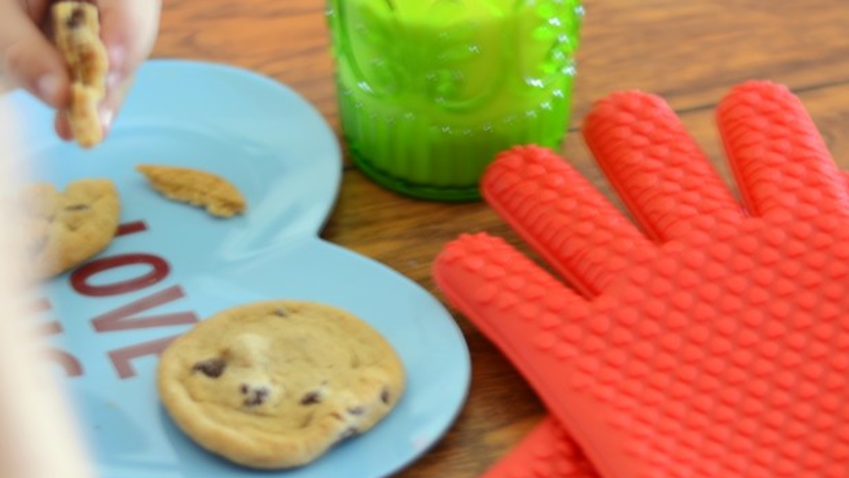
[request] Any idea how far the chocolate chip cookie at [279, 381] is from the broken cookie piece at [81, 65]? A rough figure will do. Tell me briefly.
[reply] It's about 10 cm.
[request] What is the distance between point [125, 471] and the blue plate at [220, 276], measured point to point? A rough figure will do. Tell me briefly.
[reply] About 8 cm.
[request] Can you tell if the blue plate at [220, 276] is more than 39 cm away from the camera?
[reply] yep
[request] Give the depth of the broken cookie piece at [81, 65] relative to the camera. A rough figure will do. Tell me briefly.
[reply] Its depth is about 70 cm.
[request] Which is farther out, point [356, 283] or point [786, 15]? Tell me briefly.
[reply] Point [786, 15] is farther.
